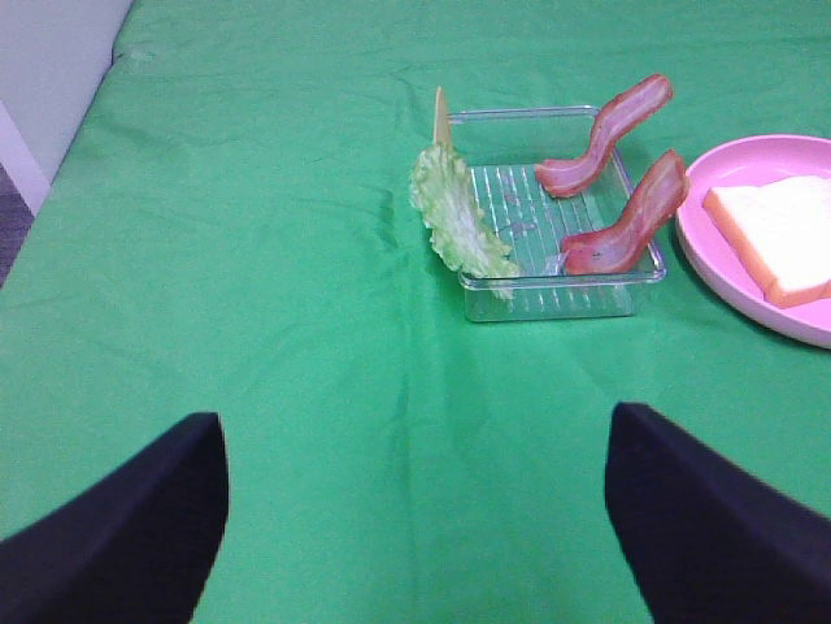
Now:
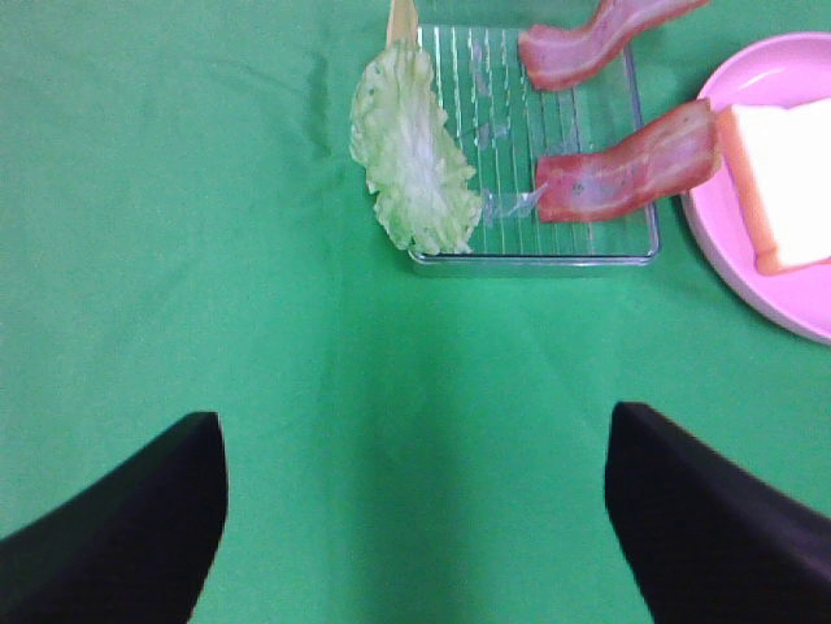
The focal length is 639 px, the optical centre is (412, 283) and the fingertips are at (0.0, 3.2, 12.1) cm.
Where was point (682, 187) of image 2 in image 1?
[668, 213]
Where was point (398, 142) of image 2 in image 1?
[446, 207]
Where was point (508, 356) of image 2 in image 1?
[557, 378]
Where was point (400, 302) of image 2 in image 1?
[460, 342]
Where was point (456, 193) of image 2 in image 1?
[496, 258]
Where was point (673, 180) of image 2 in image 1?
[661, 212]
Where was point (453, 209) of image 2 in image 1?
[495, 266]
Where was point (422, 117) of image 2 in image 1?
[463, 201]
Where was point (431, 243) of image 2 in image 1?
[476, 271]
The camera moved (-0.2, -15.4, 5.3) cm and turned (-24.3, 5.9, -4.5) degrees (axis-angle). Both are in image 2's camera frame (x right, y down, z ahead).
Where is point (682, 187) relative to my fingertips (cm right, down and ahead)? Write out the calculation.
Match in image 1: (668, 213)
Lens distortion: small
Corrected for the turn = (668, 213) rotated by (24.3, -5.9, 4.5) degrees = (640, -63)
Disparity in y = -63 − 187 = -250 px
Pixels from centre = -63 − 283 = -346 px
Depth = (focal length × move down − pixels from centre × move ahead) / disparity = (639 × (-15.4) − (-346) × 5.3) / (-250) = (-9840.6 − (-1833.8)) / (-250) = -8006.8 / (-250) = 32.0 cm
Right of the camera ≈ 13.4 cm
Down from the camera ≈ -4.7 cm
Offset = (right, down, depth) − fingertips = (13.4, -4.7, 32.0) − (0.0, 3.2, 12.1) = (13.4, -7.9, 19.9) cm
Would the fingertips close on that exact spot? no
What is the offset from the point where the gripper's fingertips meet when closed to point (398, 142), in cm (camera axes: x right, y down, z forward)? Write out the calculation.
Match in image 1: (446, 207)
Lens distortion: small
Corrected for the turn = (446, 207) rotated by (24.3, -5.9, 4.5) degrees = (398, -101)
Disparity in y = -101 − 142 = -243 px
Pixels from centre = -101 − 283 = -384 px
Depth = (focal length × move down − pixels from centre × move ahead) / disparity = (639 × (-15.4) − (-384) × 5.3) / (-243) = (-9840.6 − (-2035.2)) / (-243) = -7805.4 / (-243) = 32.1 cm
Right of the camera = (x − centre x) × depth / focal length = (398 − 412) × 32.1 / 639 = -0.7 cm
Down from the camera = (y − centre y) × depth / focal length = (142 − 283) × 32.1 / 639 = -7.1 cm
Offset = (right, down, depth) − fingertips = (-0.7, -7.1, 32.1) − (0.0, 3.2, 12.1) = (-0.7, -10.3, 20.0) cm
Would the fingertips close on that exact spot? no
